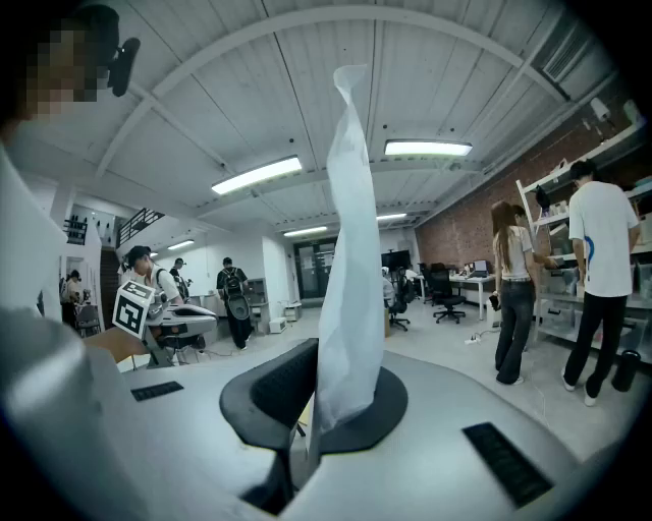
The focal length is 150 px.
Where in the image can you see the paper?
[350,254]

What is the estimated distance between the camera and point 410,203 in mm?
3744

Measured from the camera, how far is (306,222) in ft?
13.885

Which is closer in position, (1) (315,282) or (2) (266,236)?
(2) (266,236)

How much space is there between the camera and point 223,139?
4.306 feet

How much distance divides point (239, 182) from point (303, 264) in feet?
12.657

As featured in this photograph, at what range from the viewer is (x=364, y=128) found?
1503 mm

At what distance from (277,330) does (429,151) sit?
162.16 inches

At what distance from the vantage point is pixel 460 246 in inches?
119.20

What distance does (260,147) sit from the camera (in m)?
1.577

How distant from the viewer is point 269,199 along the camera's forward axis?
2.929m

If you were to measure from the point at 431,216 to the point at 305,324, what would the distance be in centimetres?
469.0

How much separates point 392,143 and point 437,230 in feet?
12.167

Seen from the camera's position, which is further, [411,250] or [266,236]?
[411,250]

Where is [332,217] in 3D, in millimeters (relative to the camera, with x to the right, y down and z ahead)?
(248, -1228, 4162)

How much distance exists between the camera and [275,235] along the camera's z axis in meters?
4.399

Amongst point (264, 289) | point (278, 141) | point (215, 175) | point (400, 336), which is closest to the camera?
point (278, 141)

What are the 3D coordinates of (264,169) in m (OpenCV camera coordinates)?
(-0.657, -1.023, 1.499)
